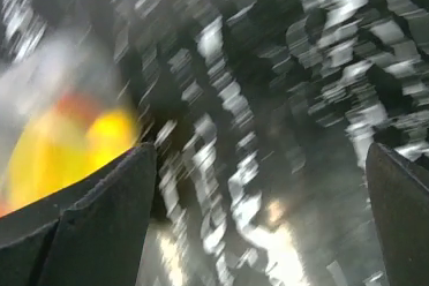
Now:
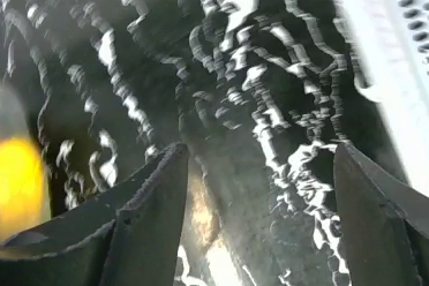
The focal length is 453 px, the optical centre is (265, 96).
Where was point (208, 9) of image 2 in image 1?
[307, 6]
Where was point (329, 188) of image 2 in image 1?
hidden
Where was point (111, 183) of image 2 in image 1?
[203, 169]
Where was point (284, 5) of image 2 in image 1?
[386, 3]
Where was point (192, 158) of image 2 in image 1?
[281, 153]
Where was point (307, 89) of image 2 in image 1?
[405, 90]
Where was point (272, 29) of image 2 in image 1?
[372, 27]
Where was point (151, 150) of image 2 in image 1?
[244, 141]
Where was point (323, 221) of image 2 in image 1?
hidden
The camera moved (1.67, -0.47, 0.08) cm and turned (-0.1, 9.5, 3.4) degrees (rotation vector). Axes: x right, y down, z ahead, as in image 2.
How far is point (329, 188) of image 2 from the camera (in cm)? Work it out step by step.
In image 1: hidden, so can't triangulate
Depth ≈ 36.6 cm
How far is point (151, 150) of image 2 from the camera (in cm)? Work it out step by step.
In image 1: (244, 141)
Lens distortion: small
Corrected for the turn = (244, 141) rotated by (0.1, -9.5, -3.4) degrees = (170, 145)
Parallax in x = 170 − 151 = 19 px
Pixels from centre = 170 − 265 = -95 px
Depth = (focal length × move right − pixels from centre × move ahead) / parallax = (453 × 1.67 − (-95) × 0.08) / 19 = (756.51 − (-7.6)) / 19 = 764.11 / 19 = 40.2 cm
